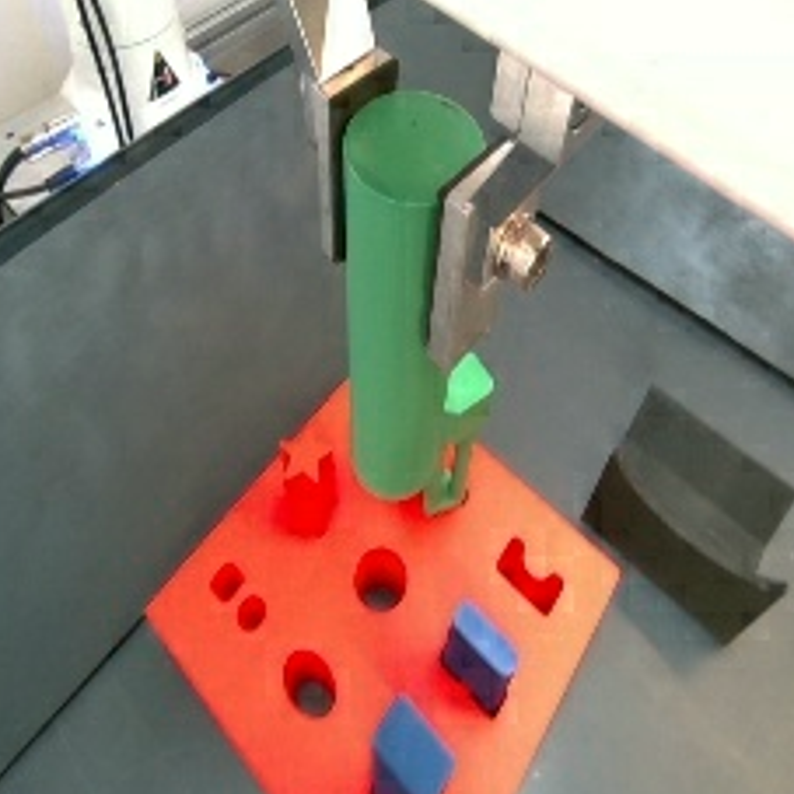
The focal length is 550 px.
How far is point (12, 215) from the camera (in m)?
0.622
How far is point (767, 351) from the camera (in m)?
0.513
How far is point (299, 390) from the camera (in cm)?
47.9
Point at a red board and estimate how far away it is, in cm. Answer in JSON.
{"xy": [253, 599], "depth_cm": 37.2}
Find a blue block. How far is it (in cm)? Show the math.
Pixel: (414, 767)
Opposite edges: (375, 754), (446, 783)
Apparent size = √((446 - 375)² + (783 - 754)²) = 77 px
Real size ≈ 3.1 cm
Distance from the camera = focal length × real size / apparent size = 550 × 3.1 / 77 = 22.1 cm
